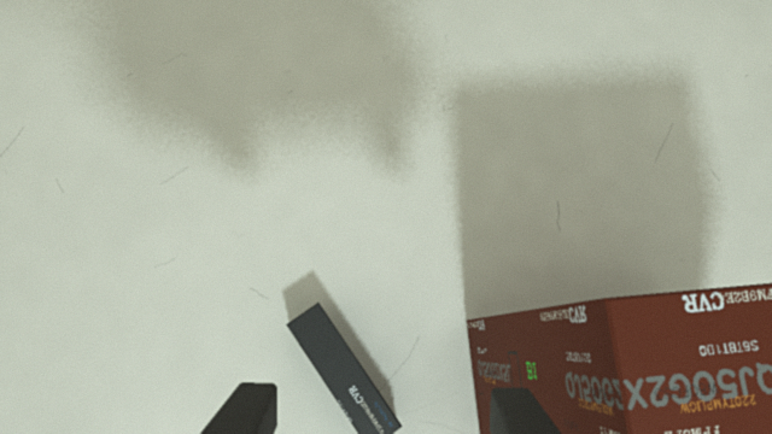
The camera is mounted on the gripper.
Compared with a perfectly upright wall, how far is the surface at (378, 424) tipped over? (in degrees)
approximately 90 deg
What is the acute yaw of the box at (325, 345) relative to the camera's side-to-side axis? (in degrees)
approximately 55 deg
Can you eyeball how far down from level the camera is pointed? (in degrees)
approximately 76 deg
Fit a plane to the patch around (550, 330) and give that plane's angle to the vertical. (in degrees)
approximately 0 deg
